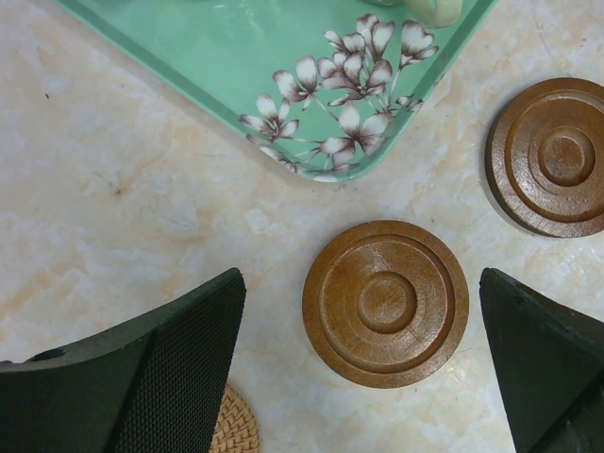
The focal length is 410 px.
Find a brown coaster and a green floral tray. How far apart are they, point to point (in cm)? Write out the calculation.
Brown coaster: pixel (386, 292), depth ≈ 27.1 cm
Green floral tray: pixel (314, 71), depth ≈ 27.5 cm
Offset across the image ≈ 15.6 cm
Depth offset = 27.5 - 27.1 = 0.4 cm
Distance = √(offset across the image² + depth offset²) = √(15.6² + 0.4²) = 15.6 cm
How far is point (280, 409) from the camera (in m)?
0.272
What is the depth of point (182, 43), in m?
0.272
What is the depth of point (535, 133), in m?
0.276
